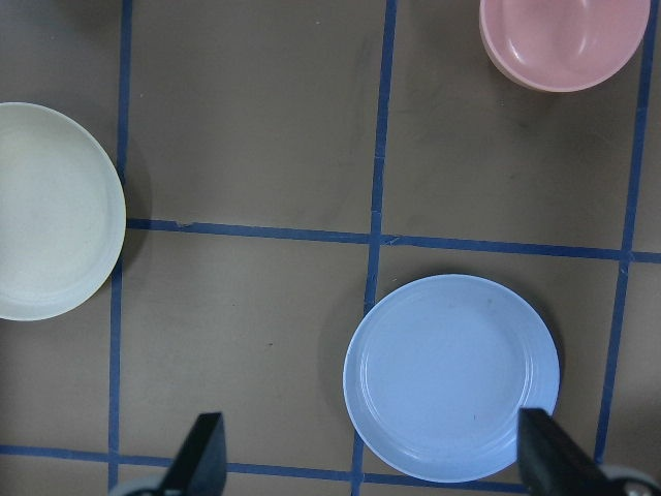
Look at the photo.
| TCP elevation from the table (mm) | 307 |
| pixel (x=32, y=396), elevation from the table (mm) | 0 |
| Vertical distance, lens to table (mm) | 462 |
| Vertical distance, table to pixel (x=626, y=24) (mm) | 35 |
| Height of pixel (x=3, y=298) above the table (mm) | 16 |
